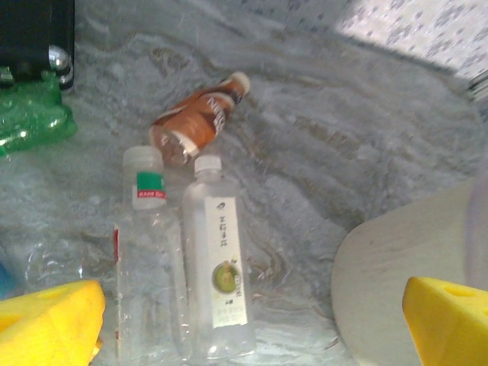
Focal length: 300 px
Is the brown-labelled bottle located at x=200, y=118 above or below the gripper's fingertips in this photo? Above.
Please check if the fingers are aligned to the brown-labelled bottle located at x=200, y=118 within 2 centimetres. No.
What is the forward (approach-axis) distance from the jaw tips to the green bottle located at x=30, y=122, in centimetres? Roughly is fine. Approximately 20 centimetres.
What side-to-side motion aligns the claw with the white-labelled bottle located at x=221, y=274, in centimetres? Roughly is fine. 3 centimetres left.
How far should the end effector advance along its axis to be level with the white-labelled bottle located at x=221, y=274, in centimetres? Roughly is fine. Approximately 15 centimetres.
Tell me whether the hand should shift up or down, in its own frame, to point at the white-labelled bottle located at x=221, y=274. Down.
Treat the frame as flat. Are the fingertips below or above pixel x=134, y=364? Above.
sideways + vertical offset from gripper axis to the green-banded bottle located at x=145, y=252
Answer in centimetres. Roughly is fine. 10 centimetres left; 11 centimetres down.
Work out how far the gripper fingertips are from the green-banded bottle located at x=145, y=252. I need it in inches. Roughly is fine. Approximately 9 inches.
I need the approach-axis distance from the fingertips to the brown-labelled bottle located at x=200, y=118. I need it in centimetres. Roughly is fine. Approximately 26 centimetres.
